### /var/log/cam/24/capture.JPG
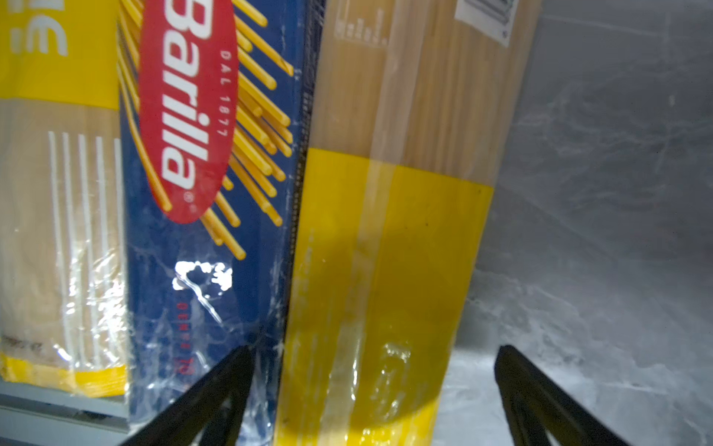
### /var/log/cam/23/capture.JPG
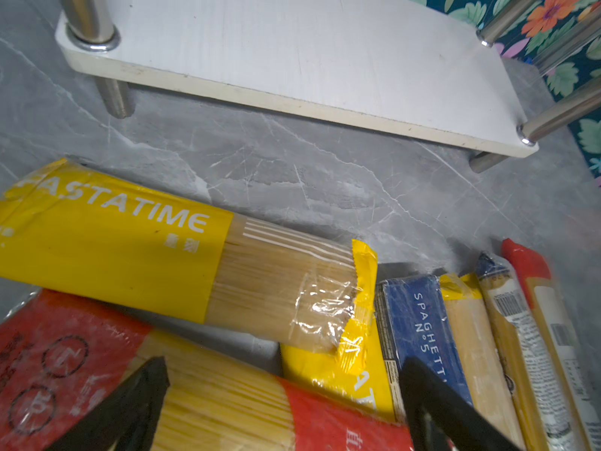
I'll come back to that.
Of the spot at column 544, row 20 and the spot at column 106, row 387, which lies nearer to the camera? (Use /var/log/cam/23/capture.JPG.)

Going with the spot at column 106, row 387.

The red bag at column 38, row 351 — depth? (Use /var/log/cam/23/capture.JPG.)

It's 0.13 m away.

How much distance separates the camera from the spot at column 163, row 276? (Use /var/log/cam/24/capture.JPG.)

0.09 m or so.

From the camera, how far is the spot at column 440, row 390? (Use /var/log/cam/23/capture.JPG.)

0.08 m from the camera.

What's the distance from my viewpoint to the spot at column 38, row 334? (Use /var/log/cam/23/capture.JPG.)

Looks like 0.13 m.

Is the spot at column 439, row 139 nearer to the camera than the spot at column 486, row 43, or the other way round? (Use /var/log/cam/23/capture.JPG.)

The spot at column 439, row 139 is the nearer one.

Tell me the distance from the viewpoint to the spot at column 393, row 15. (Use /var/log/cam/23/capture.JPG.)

Looks like 0.32 m.

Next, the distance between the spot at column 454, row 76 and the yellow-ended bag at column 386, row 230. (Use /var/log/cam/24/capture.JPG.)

Looks like 0.05 m.

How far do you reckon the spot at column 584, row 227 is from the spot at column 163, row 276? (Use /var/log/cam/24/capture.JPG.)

Straight line: 0.17 m.

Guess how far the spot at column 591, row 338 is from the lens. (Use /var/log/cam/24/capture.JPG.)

The spot at column 591, row 338 sits about 0.12 m away.

